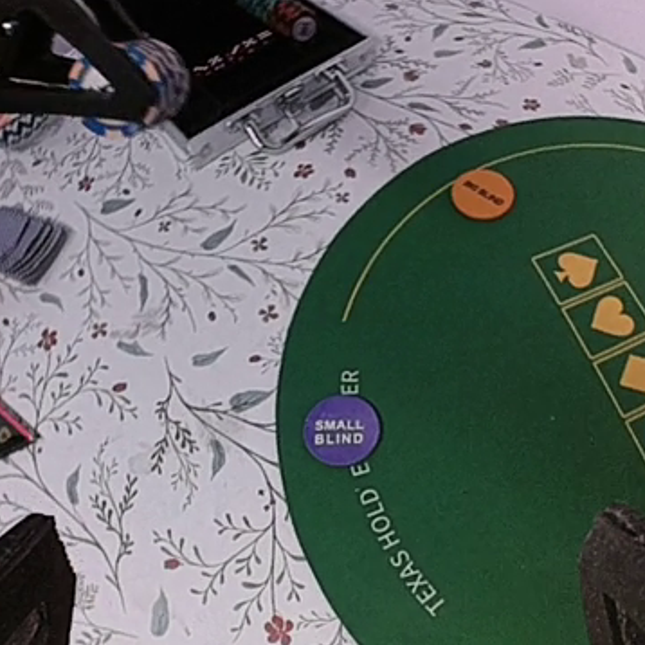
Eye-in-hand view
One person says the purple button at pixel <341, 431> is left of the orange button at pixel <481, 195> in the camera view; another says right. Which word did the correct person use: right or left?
left
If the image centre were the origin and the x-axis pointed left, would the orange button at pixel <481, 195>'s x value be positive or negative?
negative
